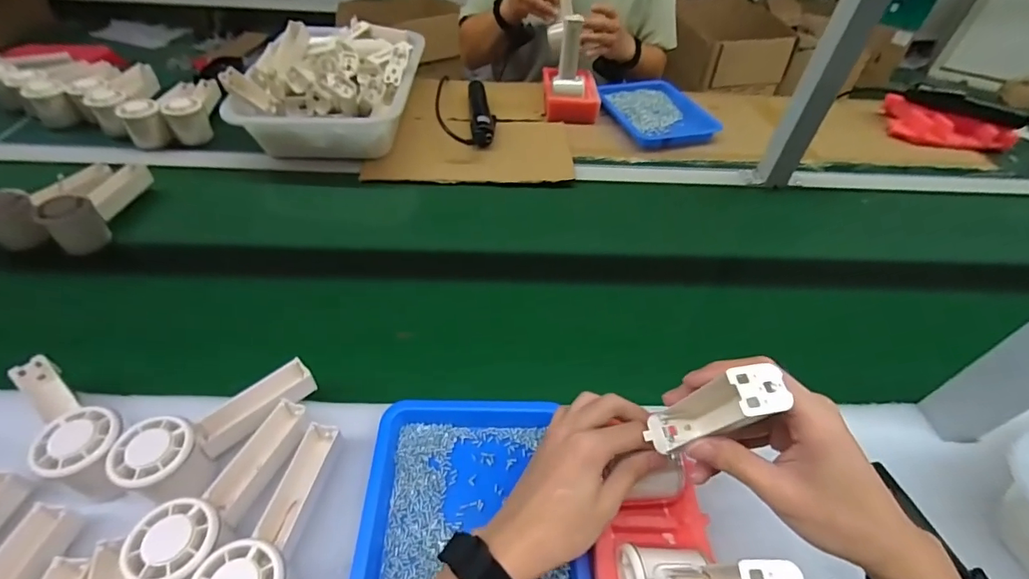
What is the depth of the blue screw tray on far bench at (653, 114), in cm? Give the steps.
Edge pixels: (599, 87), (722, 130)
Physical size parallel to the image plane ≈ 25.6 cm
Size in the image = √((722 − 599)² + (130 − 87)²) = 130 px
Focal length ≈ 460 px
Depth = focal length × physical size / size in the image = 460 × 25.6 / 130 = 90.6 cm
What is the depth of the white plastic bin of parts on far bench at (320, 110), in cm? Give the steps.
Edge pixels: (217, 77), (414, 77)
Physical size parallel to the image plane ≈ 33.4 cm
Size in the image = 414 − 217 = 197 px
Depth = focal length × physical size / size in the image = 460 × 33.4 / 197 = 78.0 cm
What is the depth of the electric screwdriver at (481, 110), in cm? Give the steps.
Edge pixels: (479, 80), (484, 148)
Physical size parallel to the image plane ≈ 12.2 cm
Size in the image = √((484 − 479)² + (148 − 80)²) = 68 px
Depth = focal length × physical size / size in the image = 460 × 12.2 / 68 = 82.5 cm
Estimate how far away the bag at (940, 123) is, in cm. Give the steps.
Edge pixels: (882, 105), (1015, 145)
Physical size parallel to the image plane ≈ 26.7 cm
Size in the image = √((1015 − 882)² + (145 − 105)²) = 139 px
Depth = focal length × physical size / size in the image = 460 × 26.7 / 139 = 88.4 cm
